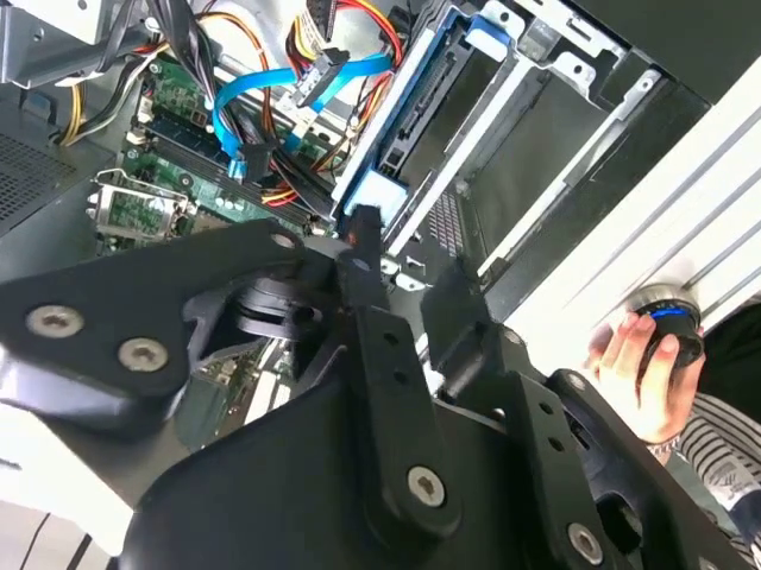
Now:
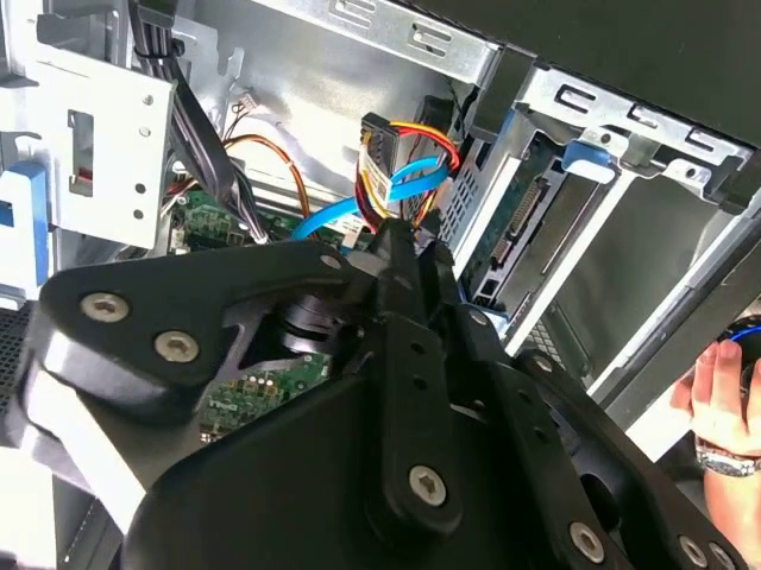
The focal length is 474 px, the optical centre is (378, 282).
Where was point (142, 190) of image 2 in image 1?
out of view
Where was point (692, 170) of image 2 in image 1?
[579, 67]
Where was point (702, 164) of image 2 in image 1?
[585, 59]
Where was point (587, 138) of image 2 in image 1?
[489, 13]
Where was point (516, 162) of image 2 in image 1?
[431, 34]
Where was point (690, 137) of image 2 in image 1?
[571, 22]
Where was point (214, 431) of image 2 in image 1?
hidden
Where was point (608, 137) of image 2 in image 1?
[506, 15]
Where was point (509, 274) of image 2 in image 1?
[414, 147]
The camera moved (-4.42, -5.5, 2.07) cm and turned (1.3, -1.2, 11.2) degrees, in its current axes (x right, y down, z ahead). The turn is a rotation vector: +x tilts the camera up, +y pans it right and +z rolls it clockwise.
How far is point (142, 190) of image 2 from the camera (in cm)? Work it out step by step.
In image 1: out of view, so can't triangulate
Estimated depth ≈ 15.7 cm
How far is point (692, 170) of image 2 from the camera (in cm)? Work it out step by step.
In image 1: (579, 67)
Lens distortion: small
With the camera's turn undone = (579, 67) rotated by (-1.3, 1.2, -11.2) degrees = (544, 42)
Shift in x = 544 - 692 = -148 px
Pixels from centre = 544 - 378 = 166 px
Depth = (focal length · move right - pixels from centre · move ahead) / shift = (474 · (-4.42) - 166 · 2.07) / (-148) = (-2095.08 - 343.62) / (-148) = -2438.7 / (-148) = 16.5 cm
